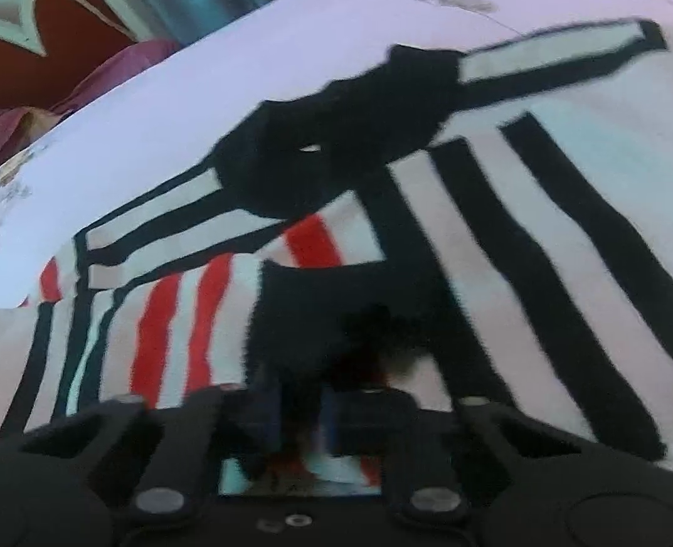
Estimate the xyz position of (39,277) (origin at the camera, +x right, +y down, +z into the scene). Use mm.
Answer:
(-215, 5, 292)

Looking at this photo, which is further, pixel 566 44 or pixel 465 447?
pixel 566 44

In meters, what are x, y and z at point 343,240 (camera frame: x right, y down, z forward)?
(0.003, -0.013, 0.188)

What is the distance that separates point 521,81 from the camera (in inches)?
7.98

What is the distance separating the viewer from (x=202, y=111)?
1.047 ft

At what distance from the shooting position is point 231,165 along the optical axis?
259 mm

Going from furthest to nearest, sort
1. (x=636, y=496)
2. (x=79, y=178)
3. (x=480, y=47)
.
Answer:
(x=79, y=178) → (x=480, y=47) → (x=636, y=496)

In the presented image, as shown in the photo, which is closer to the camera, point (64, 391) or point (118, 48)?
point (64, 391)

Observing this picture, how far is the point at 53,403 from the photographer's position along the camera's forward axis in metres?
0.190

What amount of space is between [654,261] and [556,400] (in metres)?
0.060

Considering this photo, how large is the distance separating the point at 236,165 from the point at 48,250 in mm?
188

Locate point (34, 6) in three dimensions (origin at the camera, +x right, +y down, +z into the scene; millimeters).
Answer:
(-989, -885, 1123)

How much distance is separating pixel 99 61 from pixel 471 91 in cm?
155.7

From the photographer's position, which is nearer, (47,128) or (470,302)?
(470,302)

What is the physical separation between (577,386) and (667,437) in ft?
0.113

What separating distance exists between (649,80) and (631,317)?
4.52 inches

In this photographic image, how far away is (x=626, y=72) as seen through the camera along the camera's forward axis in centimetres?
17.3

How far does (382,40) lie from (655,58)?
0.169 metres

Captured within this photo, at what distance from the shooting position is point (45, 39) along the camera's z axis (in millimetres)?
1225

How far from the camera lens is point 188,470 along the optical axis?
6.5 centimetres

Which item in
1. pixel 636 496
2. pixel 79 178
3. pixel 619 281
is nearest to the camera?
pixel 636 496

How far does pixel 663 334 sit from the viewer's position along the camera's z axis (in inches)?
4.76

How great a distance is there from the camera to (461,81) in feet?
0.719
